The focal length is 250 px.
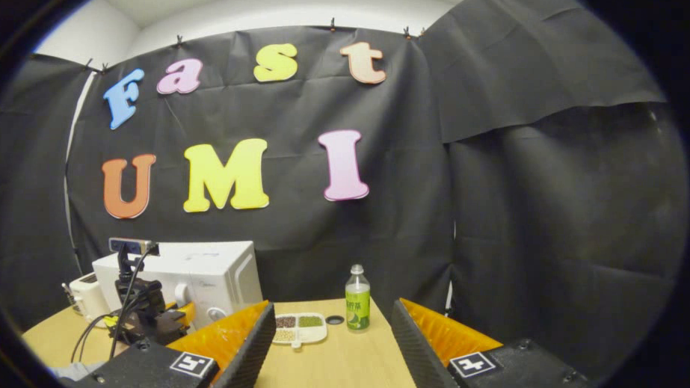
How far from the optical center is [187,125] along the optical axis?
0.802 meters

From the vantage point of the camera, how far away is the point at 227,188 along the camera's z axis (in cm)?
82.2

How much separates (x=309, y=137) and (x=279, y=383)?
872 millimetres

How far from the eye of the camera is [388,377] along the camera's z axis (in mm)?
336

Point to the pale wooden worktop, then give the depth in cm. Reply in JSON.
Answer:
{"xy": [332, 385], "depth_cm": 31.8}

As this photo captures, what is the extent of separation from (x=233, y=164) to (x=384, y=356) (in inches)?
33.86

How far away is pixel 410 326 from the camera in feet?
0.342

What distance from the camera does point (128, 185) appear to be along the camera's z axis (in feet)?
2.259

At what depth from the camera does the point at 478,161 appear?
0.734m

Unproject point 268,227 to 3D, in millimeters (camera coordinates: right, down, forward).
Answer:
(-276, 137, 829)

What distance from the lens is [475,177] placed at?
0.750m

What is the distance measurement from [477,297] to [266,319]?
0.879m

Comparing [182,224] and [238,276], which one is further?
[182,224]

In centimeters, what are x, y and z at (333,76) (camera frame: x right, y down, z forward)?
(-4.0, -56.7, 90.3)

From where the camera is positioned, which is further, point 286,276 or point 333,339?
point 286,276

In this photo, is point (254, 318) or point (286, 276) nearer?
point (254, 318)

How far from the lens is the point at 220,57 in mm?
830

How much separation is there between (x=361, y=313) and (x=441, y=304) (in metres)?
0.579
